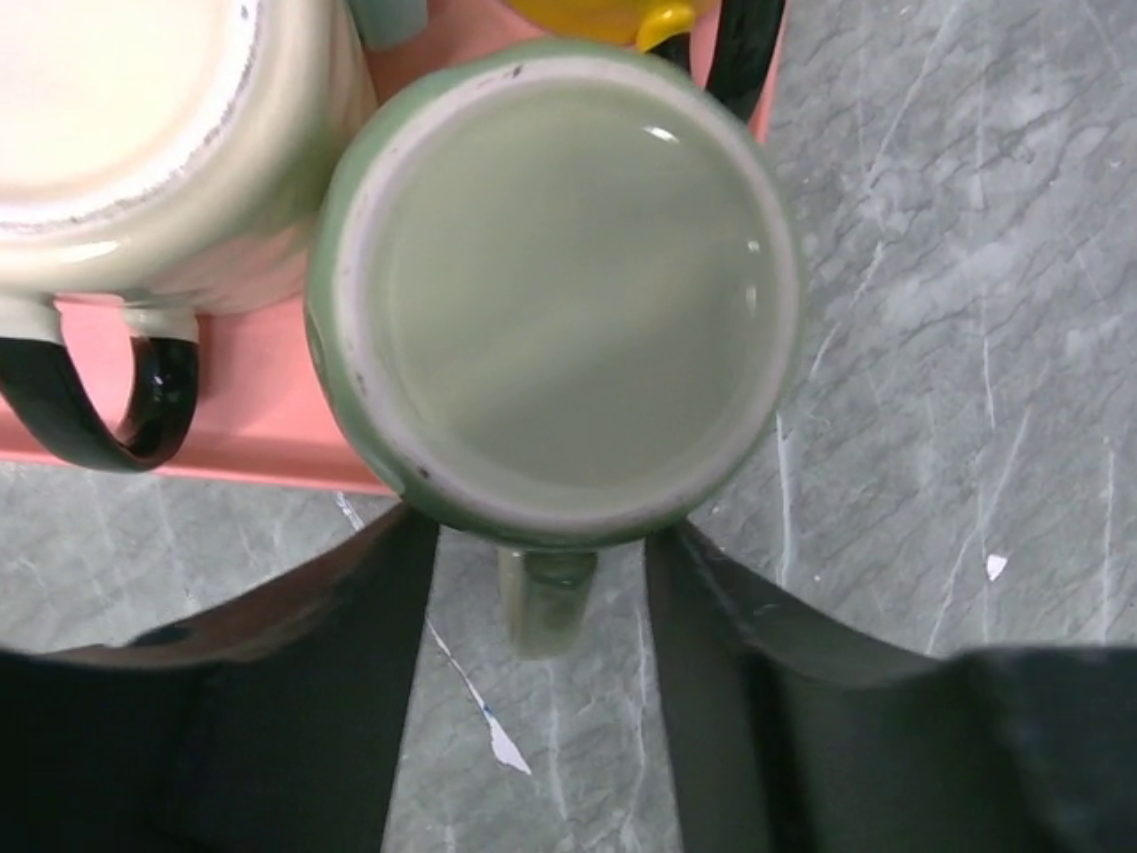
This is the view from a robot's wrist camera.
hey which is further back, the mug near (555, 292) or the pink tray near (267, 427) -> pink tray
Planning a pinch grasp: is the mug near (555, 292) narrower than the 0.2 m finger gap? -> Yes.
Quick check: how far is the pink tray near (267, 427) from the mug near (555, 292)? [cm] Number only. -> 11.3
